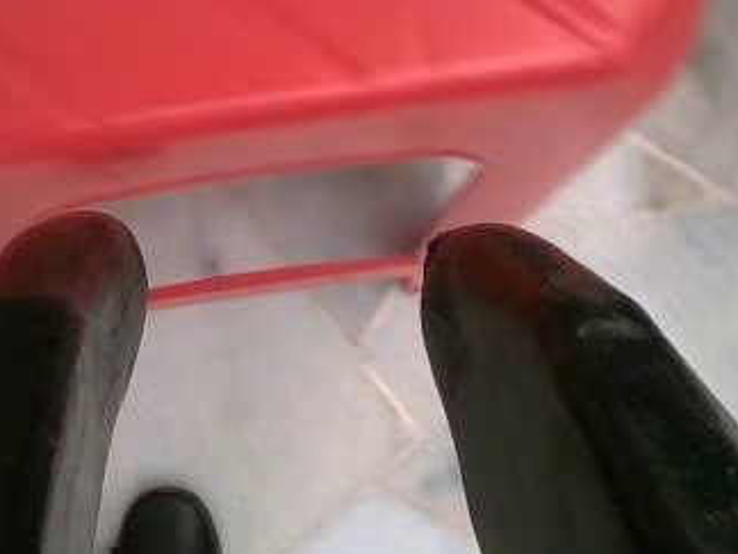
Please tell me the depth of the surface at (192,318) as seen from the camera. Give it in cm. 64.6 centimeters
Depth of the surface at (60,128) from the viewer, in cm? 22.4 centimeters
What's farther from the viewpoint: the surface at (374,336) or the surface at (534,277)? the surface at (374,336)
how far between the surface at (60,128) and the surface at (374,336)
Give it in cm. 45.1 centimeters
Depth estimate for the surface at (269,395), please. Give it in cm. 64.7 centimeters
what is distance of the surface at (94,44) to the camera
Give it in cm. 22.6 centimeters
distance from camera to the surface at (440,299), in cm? 10.0 centimeters
